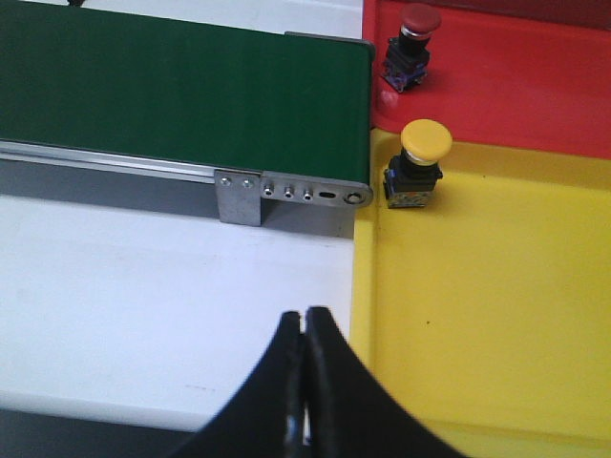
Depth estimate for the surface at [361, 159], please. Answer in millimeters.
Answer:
341 millimeters
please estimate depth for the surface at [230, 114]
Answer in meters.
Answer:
0.355 meters
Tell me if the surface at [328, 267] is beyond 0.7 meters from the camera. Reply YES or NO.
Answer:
NO
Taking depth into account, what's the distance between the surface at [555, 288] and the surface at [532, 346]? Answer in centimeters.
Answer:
5.6 centimeters
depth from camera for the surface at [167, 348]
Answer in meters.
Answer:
0.327 meters
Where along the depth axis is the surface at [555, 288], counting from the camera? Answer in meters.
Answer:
0.371 meters
